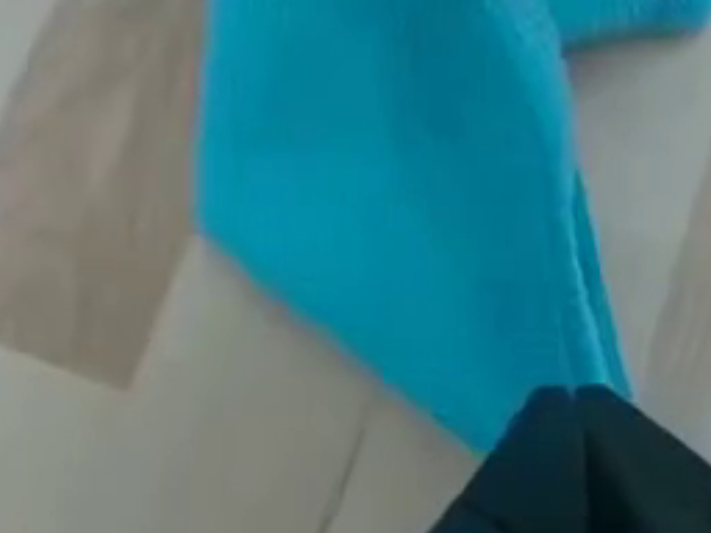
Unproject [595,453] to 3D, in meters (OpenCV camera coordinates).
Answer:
(0.024, 0.018, 0.086)

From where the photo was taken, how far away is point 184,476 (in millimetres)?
165

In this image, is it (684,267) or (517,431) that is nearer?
(517,431)

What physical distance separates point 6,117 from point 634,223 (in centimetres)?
12.4

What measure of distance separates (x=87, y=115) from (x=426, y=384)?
0.087 m

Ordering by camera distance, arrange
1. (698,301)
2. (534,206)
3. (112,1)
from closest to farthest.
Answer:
1. (534,206)
2. (698,301)
3. (112,1)

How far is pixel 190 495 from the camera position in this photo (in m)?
0.164

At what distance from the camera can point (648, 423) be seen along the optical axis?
90mm

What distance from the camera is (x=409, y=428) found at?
16.1cm

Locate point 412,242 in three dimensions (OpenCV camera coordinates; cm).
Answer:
(1.0, -0.4, 15.1)

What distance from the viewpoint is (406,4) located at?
0.480 ft

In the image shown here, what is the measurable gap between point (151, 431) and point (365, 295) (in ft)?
0.153

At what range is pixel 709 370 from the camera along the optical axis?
156 mm

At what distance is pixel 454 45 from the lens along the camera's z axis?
14.3 cm

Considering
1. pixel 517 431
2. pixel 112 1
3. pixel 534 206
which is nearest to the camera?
pixel 517 431

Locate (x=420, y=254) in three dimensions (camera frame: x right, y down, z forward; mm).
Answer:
(11, -2, 150)

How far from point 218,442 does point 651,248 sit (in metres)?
0.087

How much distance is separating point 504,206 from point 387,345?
0.111 ft

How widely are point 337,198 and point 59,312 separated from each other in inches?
2.29

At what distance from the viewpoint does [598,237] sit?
0.164 m

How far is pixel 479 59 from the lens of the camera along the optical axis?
0.141 m

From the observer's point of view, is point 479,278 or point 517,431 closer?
point 517,431
